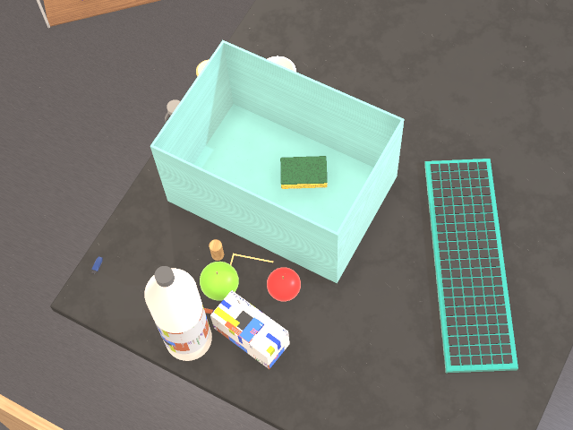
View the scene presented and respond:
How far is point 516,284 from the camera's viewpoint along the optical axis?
1898 millimetres

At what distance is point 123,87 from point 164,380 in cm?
98.4

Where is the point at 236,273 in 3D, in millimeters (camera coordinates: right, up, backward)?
(-93, -110, -1884)

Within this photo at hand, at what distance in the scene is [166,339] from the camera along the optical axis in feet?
5.828

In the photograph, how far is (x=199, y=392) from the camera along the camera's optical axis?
9.073 feet

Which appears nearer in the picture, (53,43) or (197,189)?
(197,189)

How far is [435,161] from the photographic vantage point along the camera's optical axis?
2.003m

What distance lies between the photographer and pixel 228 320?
71.34 inches

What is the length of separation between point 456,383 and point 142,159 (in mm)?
1556

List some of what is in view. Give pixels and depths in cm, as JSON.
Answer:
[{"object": "keyboard", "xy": [469, 267], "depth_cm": 189.9}, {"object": "box", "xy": [250, 329], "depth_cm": 180.3}]

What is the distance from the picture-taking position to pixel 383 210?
6.482 feet

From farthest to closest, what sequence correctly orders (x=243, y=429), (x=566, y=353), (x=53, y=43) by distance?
(x=53, y=43)
(x=243, y=429)
(x=566, y=353)

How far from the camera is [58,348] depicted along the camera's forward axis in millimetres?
2837

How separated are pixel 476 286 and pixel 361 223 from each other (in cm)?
24.8

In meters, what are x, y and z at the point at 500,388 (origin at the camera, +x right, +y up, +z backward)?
(0.387, -0.313, -1.812)

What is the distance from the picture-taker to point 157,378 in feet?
9.147

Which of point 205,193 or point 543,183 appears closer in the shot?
point 205,193

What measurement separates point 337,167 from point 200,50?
1.375 m
